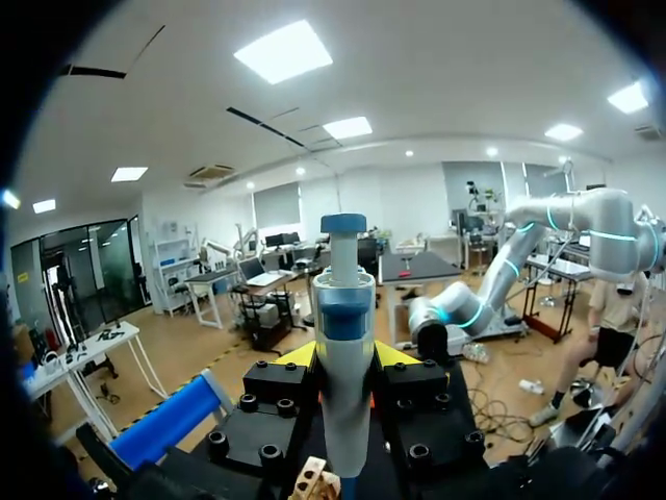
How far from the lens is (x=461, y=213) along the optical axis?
4.456 metres

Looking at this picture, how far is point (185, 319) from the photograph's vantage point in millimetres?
3119

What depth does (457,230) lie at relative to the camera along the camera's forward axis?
4499 mm

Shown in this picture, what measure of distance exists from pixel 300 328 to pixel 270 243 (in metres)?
3.788

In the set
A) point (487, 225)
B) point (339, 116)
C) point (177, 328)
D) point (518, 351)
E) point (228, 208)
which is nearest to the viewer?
point (518, 351)

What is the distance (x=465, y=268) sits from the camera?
434.0cm

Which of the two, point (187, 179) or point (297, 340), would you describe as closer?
point (297, 340)

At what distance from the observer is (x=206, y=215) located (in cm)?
454.6

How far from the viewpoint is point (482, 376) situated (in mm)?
1347

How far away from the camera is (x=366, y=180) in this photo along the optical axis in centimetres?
499.7

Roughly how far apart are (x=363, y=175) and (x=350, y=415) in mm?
5355

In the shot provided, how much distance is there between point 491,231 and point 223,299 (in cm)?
617.4

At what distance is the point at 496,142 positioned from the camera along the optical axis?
2808 millimetres

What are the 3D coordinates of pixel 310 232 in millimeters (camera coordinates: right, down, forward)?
(-871, -729, 5687)

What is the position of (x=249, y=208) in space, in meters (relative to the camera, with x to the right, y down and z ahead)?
(-2.806, -1.538, 5.996)

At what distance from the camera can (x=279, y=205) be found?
577.6cm

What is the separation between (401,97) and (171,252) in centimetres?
488.8

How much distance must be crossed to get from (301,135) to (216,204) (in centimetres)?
331.9

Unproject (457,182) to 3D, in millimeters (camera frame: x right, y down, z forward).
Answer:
(2703, -1865, 4560)

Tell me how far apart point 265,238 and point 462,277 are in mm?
4998

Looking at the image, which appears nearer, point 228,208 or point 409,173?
point 409,173

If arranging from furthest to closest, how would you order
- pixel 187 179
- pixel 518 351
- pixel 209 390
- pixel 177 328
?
1. pixel 187 179
2. pixel 177 328
3. pixel 518 351
4. pixel 209 390

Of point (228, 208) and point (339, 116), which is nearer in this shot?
point (339, 116)
